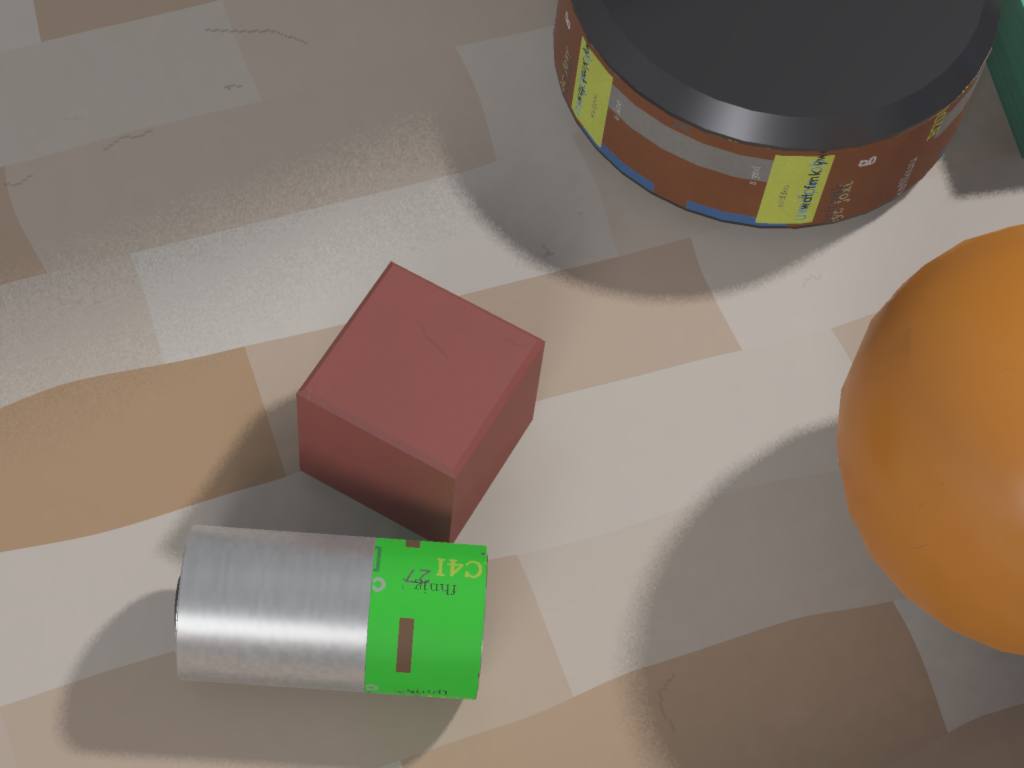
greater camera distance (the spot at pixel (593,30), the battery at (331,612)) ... the spot at pixel (593,30)
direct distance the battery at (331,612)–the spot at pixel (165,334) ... 0.078 meters
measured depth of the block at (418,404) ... 0.351 meters
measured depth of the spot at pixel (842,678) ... 0.365 meters
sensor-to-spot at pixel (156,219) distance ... 0.402 meters
